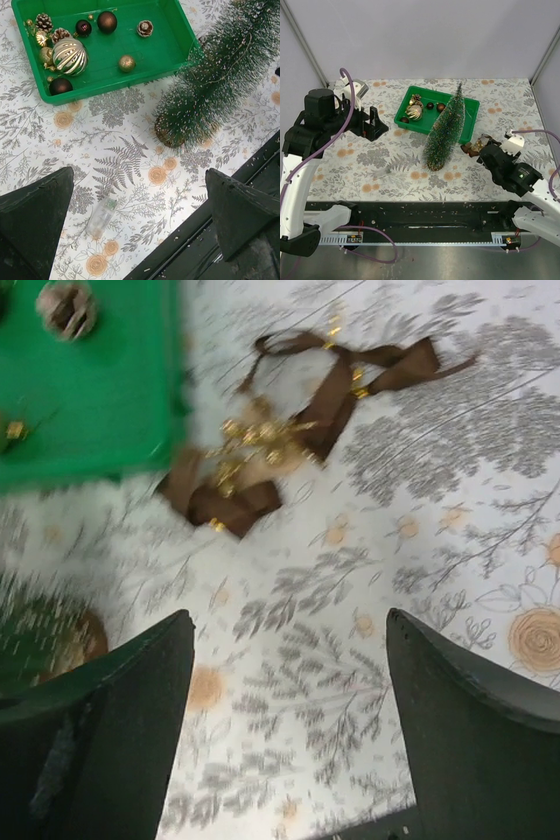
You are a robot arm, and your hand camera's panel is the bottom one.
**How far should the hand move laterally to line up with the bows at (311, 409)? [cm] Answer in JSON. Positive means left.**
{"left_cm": -1.5}

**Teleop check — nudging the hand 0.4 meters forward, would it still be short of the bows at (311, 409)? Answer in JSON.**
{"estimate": false}

